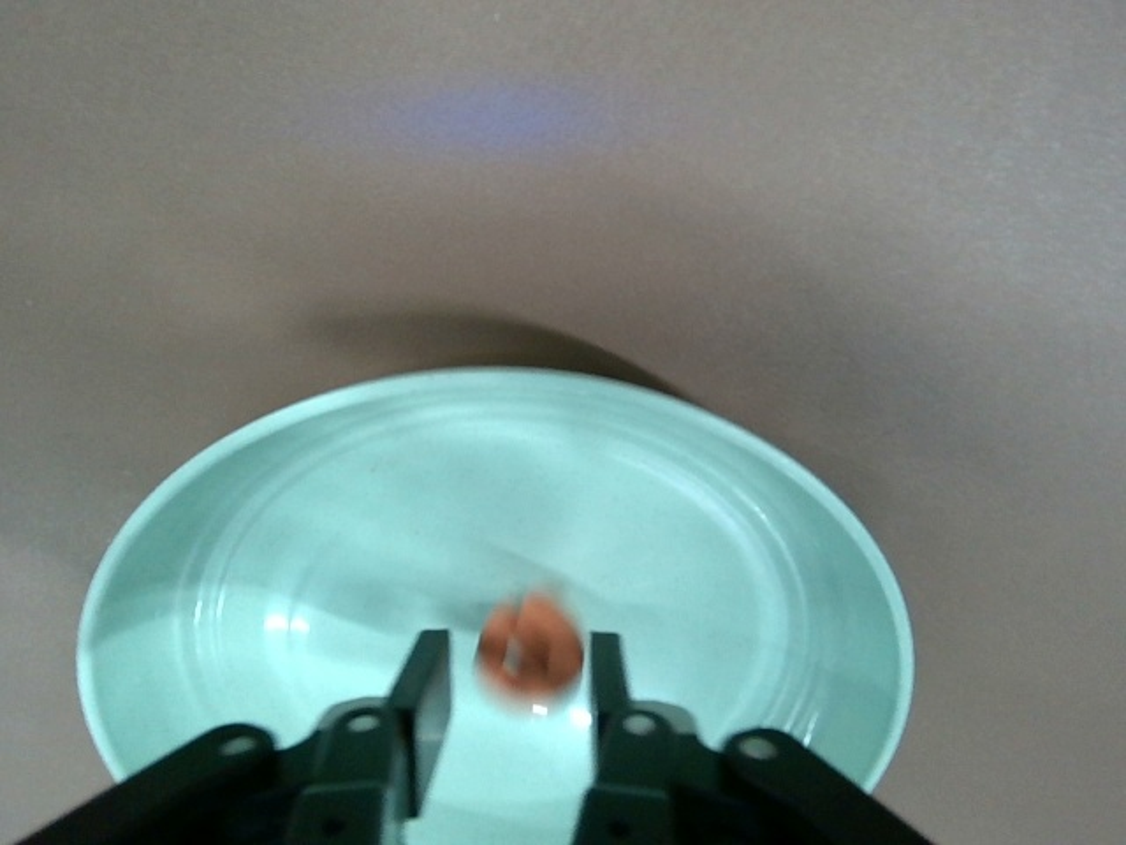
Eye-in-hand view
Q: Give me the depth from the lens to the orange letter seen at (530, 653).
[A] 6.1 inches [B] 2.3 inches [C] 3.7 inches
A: A
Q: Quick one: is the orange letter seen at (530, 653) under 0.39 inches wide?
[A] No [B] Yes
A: A
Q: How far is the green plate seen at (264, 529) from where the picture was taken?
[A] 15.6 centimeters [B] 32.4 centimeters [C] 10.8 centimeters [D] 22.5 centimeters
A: A
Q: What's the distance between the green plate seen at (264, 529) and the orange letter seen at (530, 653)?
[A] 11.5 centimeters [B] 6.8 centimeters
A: B
